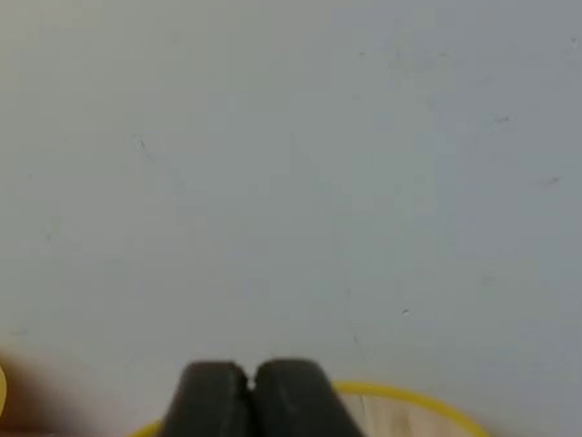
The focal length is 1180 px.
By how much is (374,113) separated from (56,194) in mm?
257

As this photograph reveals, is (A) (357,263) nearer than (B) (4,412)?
Yes

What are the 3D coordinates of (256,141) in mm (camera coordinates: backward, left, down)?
(-756, 22, -50)

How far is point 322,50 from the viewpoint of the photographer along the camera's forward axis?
0.713m

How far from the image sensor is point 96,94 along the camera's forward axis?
793 millimetres

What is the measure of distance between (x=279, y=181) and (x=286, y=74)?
0.072 metres

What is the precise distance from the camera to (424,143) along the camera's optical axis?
708 millimetres

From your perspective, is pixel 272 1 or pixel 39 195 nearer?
pixel 272 1

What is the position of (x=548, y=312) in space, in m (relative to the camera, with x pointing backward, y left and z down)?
(-0.714, -0.151, 0.055)

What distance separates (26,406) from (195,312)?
0.641ft

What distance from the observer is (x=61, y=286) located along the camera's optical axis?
34.27 inches

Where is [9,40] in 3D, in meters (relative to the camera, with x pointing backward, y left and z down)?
(-0.808, 0.197, -0.124)

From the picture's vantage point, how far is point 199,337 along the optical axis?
0.832m

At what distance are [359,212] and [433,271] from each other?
5.8 cm

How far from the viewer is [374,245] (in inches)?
29.42

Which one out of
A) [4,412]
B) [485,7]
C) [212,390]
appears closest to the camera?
[212,390]

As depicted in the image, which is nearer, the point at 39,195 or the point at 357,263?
the point at 357,263

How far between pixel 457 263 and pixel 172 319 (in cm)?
22.0

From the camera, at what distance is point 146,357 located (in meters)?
0.860

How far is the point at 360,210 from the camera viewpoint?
0.741m

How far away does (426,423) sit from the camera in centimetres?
73.1

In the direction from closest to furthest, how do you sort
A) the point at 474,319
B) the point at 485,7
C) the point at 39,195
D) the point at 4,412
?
the point at 485,7
the point at 474,319
the point at 39,195
the point at 4,412

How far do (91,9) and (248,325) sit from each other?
9.42 inches
